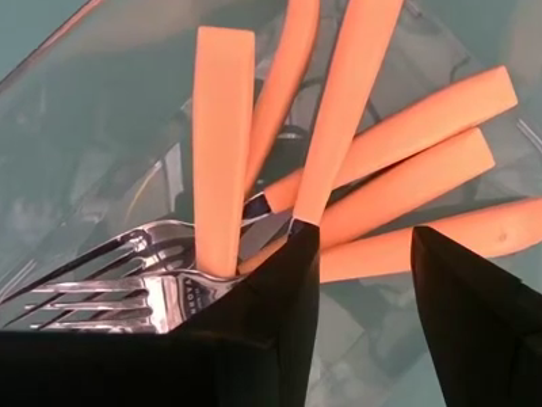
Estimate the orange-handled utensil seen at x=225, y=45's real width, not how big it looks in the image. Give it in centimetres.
1.7cm wide.
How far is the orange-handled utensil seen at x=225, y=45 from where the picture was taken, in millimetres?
I'd say 134mm.
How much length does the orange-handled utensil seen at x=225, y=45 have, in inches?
Roughly 3.2in.
